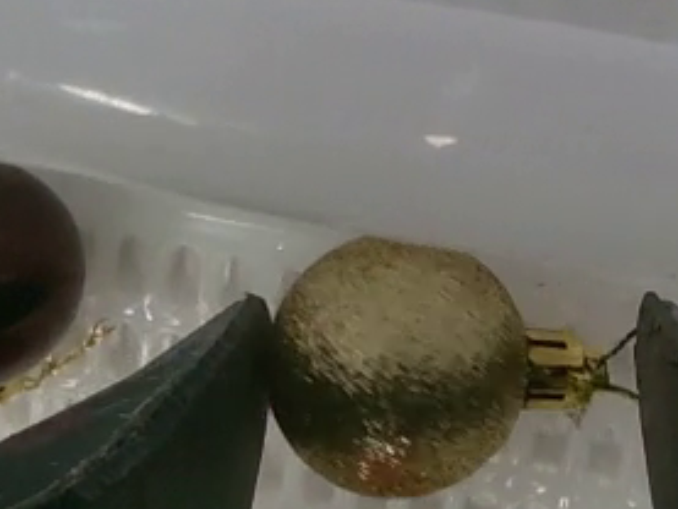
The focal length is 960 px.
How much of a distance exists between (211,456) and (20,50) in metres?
0.089

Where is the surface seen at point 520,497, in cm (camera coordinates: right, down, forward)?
(3.1, 4.2, 16.5)

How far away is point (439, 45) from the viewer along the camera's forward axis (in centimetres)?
15.3

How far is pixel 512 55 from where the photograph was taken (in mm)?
150

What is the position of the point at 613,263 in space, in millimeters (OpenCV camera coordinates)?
(45, 1, 153)

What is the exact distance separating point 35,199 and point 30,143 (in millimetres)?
25

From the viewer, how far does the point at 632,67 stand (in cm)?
14.6

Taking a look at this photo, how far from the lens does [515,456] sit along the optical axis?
0.537 ft

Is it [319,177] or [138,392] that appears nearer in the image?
[138,392]

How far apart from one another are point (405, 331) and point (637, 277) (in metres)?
0.046

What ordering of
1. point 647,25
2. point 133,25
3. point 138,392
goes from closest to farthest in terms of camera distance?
point 138,392 → point 647,25 → point 133,25

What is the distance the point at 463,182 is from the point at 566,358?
1.30 inches

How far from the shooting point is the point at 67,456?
0.091m

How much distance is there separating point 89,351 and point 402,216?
62mm

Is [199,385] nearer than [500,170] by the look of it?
Yes

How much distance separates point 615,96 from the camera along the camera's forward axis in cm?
14.7

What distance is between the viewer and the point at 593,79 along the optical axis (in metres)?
0.148

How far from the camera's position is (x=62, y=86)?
170 mm

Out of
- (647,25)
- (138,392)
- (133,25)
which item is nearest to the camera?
(138,392)

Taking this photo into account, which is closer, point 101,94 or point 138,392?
point 138,392

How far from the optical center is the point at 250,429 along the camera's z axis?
0.445ft

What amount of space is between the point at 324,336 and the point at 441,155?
0.134 ft

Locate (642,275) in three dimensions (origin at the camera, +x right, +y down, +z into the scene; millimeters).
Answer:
(49, 3, 152)
